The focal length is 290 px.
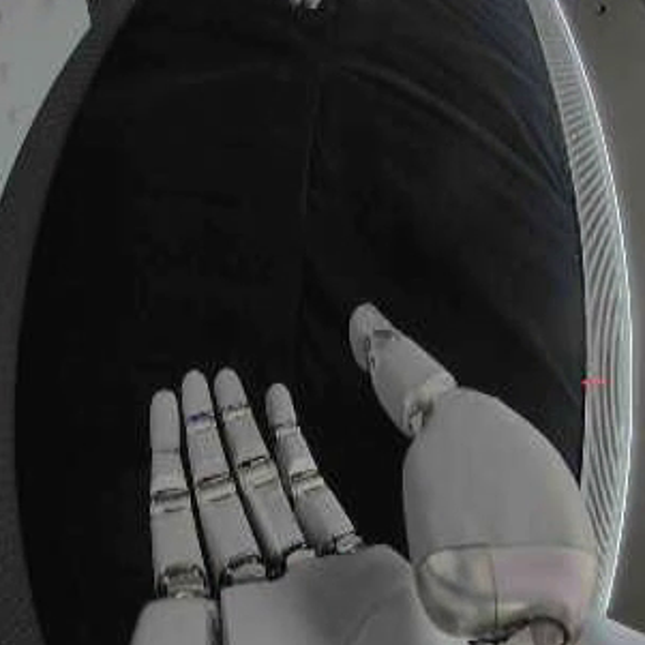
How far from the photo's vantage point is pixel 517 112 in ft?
3.39

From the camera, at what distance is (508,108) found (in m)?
1.01

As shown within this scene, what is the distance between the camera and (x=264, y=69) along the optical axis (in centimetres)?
70.8

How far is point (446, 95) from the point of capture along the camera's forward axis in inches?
35.03

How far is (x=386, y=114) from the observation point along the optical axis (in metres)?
0.79

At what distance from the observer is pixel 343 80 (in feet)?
2.54

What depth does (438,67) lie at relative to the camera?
0.91 m

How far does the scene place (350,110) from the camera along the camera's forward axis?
0.76 m
